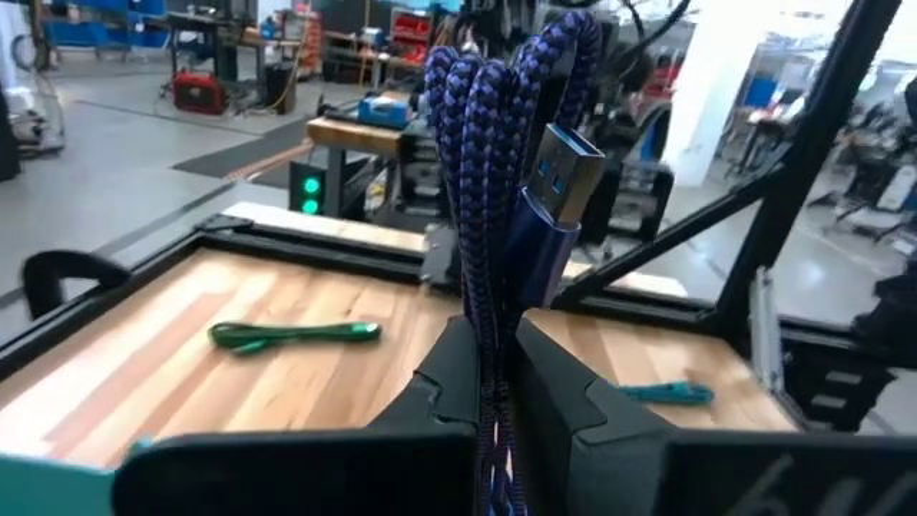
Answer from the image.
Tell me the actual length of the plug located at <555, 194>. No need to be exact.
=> I'd put the plug located at <555, 194> at 0.03 m.
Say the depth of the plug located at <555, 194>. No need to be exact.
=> The plug located at <555, 194> sits about 0.09 m away.
